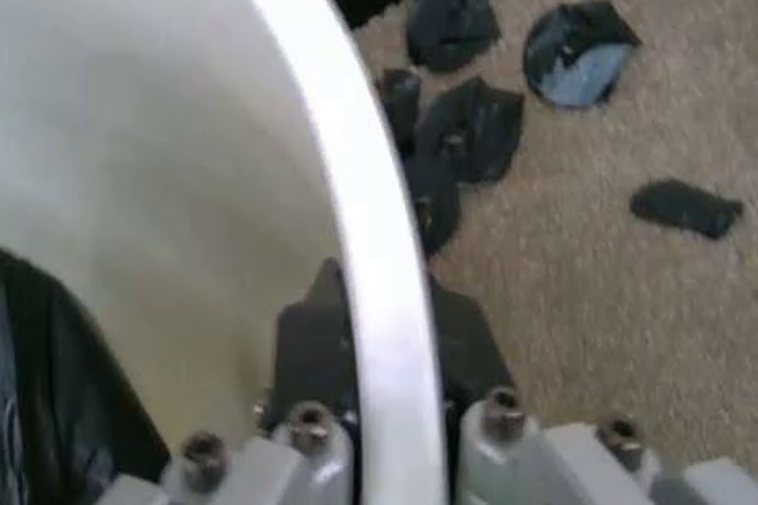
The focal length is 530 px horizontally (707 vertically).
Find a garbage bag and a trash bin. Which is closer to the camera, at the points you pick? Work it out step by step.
Garbage bag: pixel (580, 44), depth ≈ 36.0 cm
Trash bin: pixel (105, 85), depth ≈ 17.2 cm
Compare the depths: 17.2 < 36.0
Closer: trash bin
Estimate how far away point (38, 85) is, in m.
0.174
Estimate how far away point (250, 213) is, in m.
0.186
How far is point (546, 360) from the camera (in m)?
0.326
